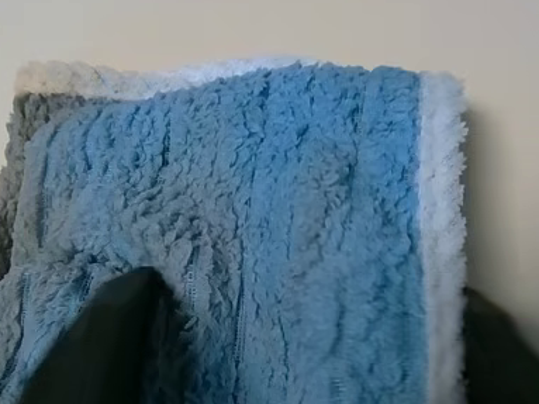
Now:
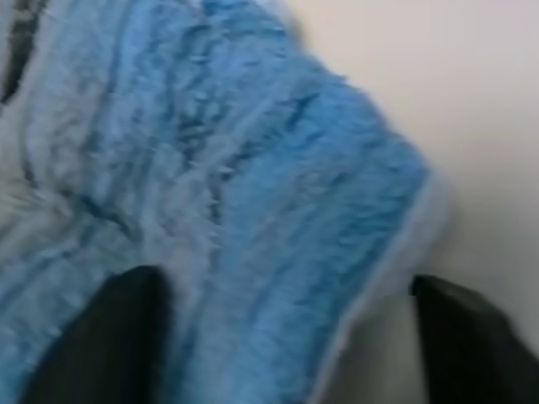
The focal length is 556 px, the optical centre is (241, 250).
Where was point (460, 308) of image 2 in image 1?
on the gripper
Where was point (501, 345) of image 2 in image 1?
on the gripper
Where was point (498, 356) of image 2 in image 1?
on the gripper
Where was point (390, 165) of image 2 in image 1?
moved
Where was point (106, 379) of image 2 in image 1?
on the gripper
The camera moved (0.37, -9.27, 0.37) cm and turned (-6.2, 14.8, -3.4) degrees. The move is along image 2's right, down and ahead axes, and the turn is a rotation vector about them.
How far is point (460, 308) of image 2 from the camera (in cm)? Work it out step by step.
In image 1: it moves with the camera, so can't triangulate
Depth by eye ≈ 10.0 cm
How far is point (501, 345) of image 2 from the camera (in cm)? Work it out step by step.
In image 1: it moves with the camera, so can't triangulate
Depth by eye ≈ 9.0 cm
